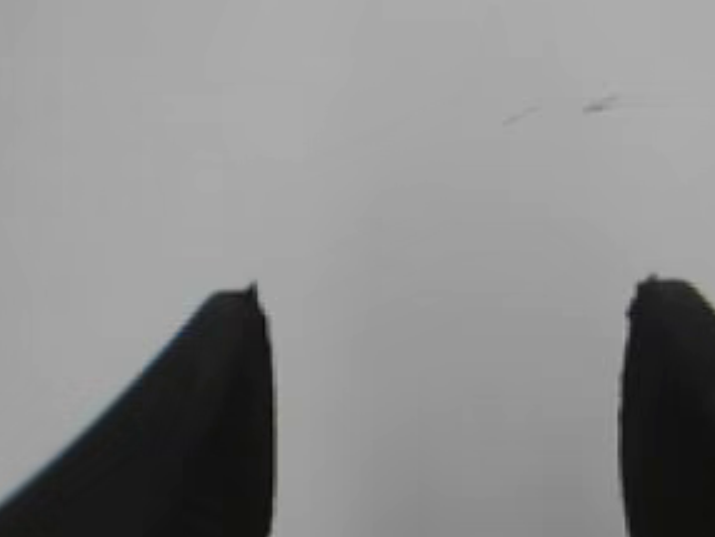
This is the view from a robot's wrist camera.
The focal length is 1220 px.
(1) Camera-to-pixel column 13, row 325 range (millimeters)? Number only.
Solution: 340
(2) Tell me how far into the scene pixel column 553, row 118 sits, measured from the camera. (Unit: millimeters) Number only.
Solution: 356
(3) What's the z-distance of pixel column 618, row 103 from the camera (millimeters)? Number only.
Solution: 358
